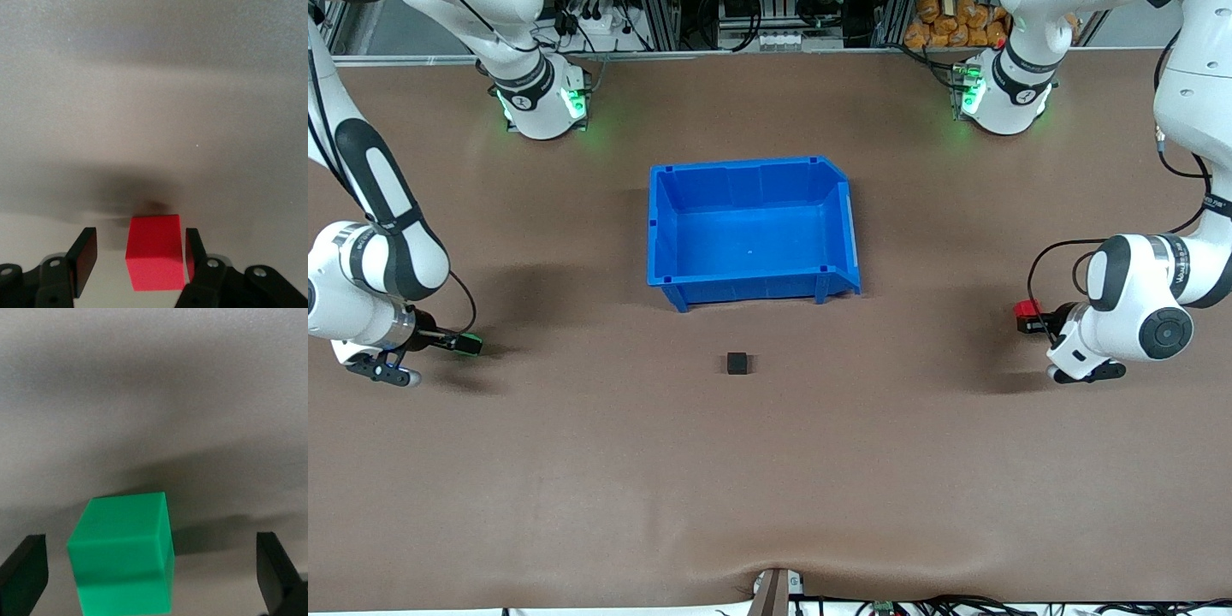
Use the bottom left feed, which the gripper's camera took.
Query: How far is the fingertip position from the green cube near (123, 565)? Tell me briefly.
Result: Measured at the fingertips, my distance to the green cube near (123, 565) is 3 centimetres.
